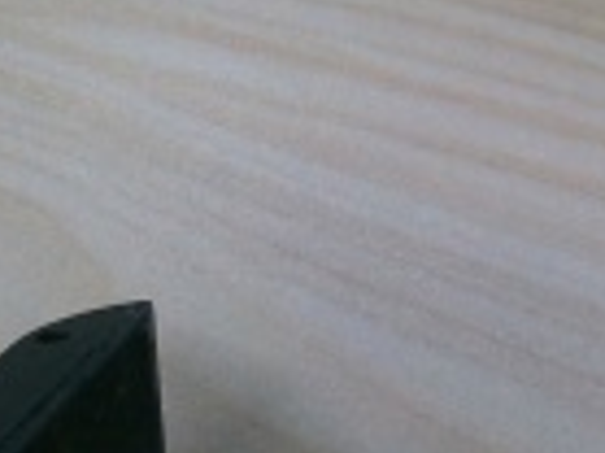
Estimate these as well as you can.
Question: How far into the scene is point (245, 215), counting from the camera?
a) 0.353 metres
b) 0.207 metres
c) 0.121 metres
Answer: c)

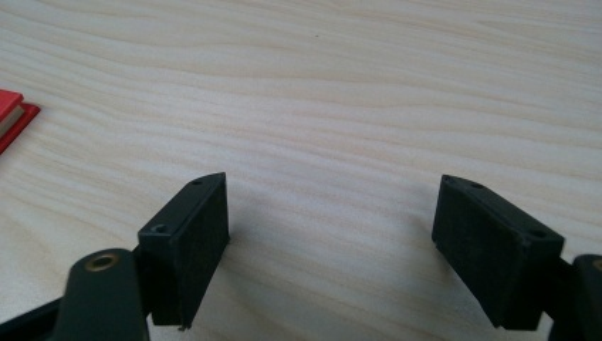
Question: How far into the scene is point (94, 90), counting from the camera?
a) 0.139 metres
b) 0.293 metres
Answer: a)

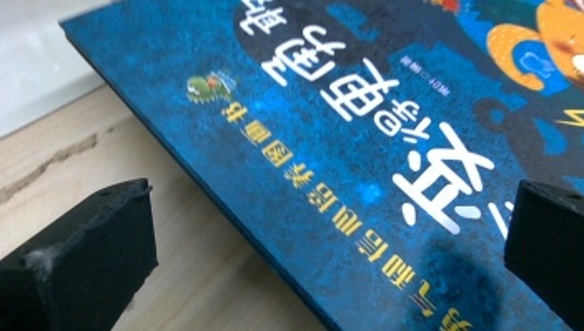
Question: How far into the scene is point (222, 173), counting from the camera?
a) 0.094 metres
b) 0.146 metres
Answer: a)

